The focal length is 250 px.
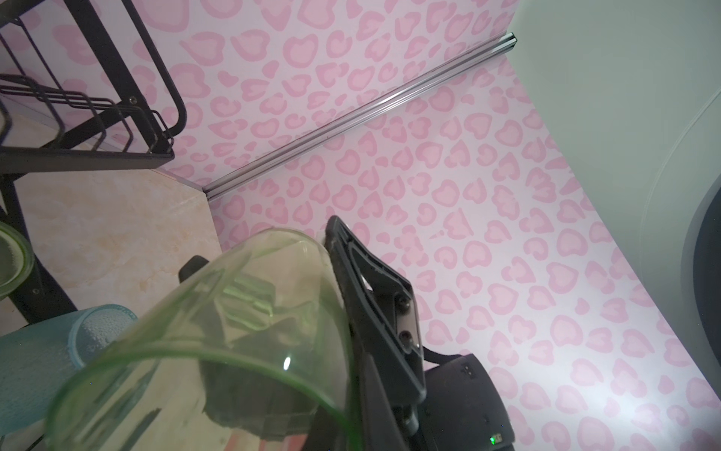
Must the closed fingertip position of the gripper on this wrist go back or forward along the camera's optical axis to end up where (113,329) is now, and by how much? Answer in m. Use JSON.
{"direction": "forward", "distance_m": 0.129}

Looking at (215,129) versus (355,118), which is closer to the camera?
(215,129)

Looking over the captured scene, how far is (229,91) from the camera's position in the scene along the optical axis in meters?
0.503

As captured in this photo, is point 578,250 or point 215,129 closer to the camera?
point 215,129

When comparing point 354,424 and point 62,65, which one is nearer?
point 354,424

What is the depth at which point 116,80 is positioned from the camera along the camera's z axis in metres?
0.212

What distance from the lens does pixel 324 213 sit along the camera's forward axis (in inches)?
28.19

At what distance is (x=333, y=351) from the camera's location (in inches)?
3.53

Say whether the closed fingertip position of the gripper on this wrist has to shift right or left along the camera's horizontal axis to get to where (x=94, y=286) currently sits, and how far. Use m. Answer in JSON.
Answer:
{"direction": "left", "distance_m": 0.360}

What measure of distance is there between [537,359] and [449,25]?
768mm

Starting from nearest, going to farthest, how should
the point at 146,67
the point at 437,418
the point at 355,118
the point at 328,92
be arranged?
the point at 437,418, the point at 146,67, the point at 328,92, the point at 355,118

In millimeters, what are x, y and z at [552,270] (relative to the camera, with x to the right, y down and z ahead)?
(496, 106, 622)

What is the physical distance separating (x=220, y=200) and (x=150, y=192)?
25.0cm

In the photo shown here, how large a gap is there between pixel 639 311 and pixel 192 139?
1094 mm

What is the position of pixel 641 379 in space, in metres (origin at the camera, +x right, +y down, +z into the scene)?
(0.653, 0.325, 0.566)

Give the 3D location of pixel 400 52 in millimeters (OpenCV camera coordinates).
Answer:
(115, -384, 601)

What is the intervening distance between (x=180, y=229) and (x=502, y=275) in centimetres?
77.1

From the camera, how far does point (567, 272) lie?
2.026ft

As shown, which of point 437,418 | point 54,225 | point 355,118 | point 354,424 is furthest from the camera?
point 355,118

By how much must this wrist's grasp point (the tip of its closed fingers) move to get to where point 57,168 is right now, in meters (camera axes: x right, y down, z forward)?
(-0.164, -0.080, 0.045)

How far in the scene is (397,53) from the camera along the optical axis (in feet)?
1.967

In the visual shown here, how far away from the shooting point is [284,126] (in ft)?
2.144

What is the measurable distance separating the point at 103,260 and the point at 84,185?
11.9cm

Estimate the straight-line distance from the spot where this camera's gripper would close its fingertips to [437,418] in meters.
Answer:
0.122

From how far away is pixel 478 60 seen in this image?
0.703 m

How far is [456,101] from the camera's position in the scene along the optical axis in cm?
71.1

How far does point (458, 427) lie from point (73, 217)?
1.735 ft
